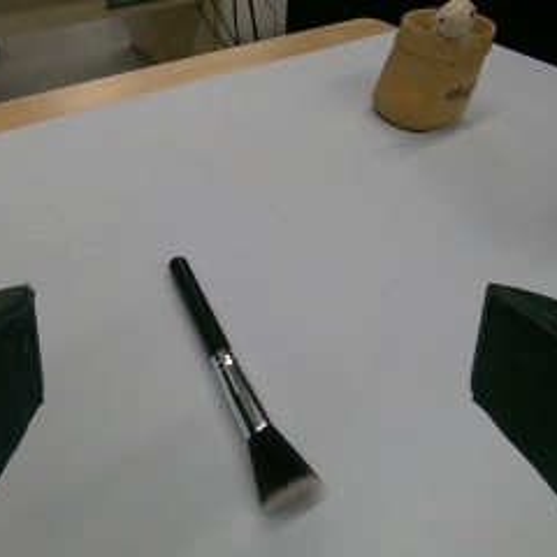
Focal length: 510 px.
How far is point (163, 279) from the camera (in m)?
0.30
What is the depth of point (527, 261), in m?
0.32
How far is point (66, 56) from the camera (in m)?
2.01
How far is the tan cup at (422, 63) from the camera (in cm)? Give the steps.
Physical span ~ 7.2 cm
Edges: (392, 51), (473, 84)
Apparent span = sqrt((473 - 392)**2 + (84 - 51)**2) = 87 px
Depth = focal length * physical span / apparent span = 510 * 7.2 / 87 = 42.2 cm
